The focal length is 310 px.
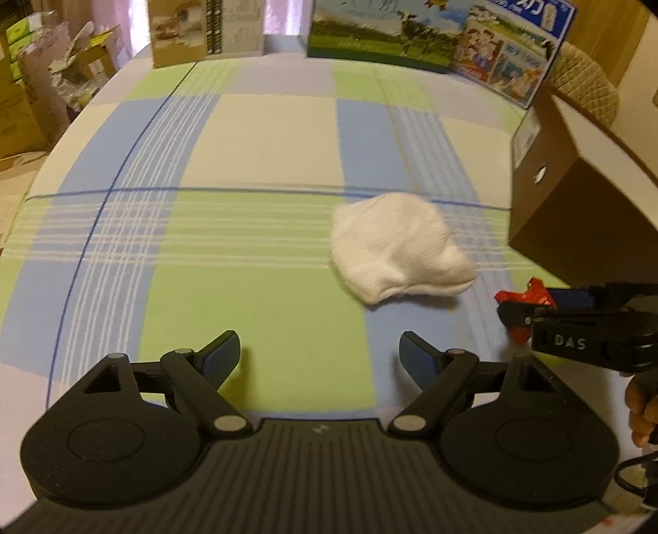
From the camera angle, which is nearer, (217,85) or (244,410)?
(244,410)

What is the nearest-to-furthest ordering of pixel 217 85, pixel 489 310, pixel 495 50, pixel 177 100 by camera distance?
pixel 489 310 < pixel 177 100 < pixel 217 85 < pixel 495 50

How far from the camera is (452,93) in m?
0.437

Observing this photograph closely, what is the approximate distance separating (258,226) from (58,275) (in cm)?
17.6

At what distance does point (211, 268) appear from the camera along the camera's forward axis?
8.14 inches

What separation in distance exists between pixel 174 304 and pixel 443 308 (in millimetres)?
190

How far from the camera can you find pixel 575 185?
0.177 m

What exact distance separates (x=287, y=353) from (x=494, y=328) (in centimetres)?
15.9

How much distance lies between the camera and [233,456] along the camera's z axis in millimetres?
49

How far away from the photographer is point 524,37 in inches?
14.45

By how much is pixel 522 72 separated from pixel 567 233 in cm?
45.1

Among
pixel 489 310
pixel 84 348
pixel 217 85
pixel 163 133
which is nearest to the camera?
pixel 84 348

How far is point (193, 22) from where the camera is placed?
32.3 cm

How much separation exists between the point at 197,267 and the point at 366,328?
0.124 metres

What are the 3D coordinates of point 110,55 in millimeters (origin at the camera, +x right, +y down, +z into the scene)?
(-639, -625, 600)

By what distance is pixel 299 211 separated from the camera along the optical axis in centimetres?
24.5

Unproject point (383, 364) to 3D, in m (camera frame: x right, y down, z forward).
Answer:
(0.039, 0.065, 0.185)

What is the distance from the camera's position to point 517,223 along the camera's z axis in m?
0.252

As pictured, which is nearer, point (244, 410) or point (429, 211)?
point (244, 410)

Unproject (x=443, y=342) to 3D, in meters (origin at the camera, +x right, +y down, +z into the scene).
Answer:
(0.085, 0.057, 0.198)

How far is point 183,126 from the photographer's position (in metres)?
0.290

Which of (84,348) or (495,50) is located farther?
(495,50)

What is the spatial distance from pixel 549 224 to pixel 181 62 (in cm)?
53.3
